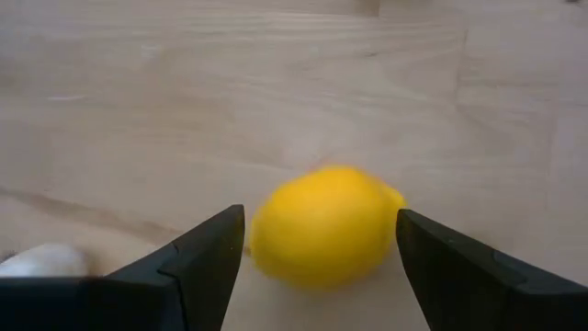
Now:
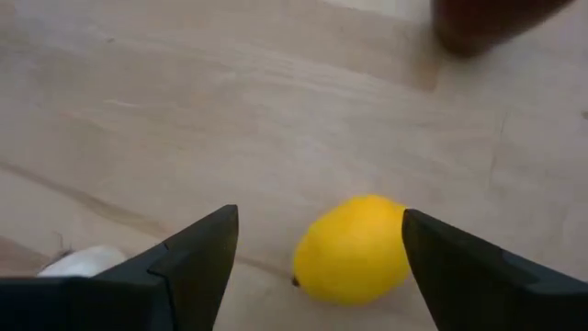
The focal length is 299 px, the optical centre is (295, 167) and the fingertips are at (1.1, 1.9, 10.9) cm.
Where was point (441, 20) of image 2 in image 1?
out of view
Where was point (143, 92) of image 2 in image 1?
[80, 82]
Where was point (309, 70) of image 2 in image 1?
[241, 21]
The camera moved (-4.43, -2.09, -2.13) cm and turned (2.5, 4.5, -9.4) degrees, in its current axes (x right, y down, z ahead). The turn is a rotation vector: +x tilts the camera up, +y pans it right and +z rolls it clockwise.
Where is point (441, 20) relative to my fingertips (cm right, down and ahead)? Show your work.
In image 1: out of view, so can't triangulate
Depth ~ 17.6 cm
Right of the camera = (x - centre x) * depth / focal length = (441 - 295) * 17.6 / 299 = 8.6 cm
Down from the camera = (y - centre y) * depth / focal length = (20 - 167) * 17.6 / 299 = -8.7 cm
Offset = (right, down, depth) - fingertips = (8.6, -8.7, 17.6) - (1.1, 1.9, 10.9) = (7.5, -10.6, 6.7) cm
Between the fingers? no
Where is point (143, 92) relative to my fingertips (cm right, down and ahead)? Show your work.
In image 1: (80, 82)
Lens distortion: small
With the camera's turn undone = (80, 82) rotated by (-2.5, -4.5, 9.4) degrees = (63, 54)
Shift in x = 63 - 143 = -80 px
Pixels from centre = 63 - 295 = -232 px
Depth = (focal length * move right - pixels from centre * move ahead) / shift = (299 * (-4.43) - (-232) * (-2.13)) / (-80) = (-1324.57 - 494.16) / (-80) = -1818.73 / (-80) = 22.7 cm
Right of the camera = (x - centre x) * depth / focal length = (143 - 295) * 22.7 / 299 = -11.5 cm
Down from the camera = (y - centre y) * depth / focal length = (92 - 167) * 22.7 / 299 = -5.7 cm
Offset = (right, down, depth) - fingertips = (-11.5, -5.7, 22.7) - (1.1, 1.9, 10.9) = (-12.6, -7.6, 11.8) cm
Between the fingers? no
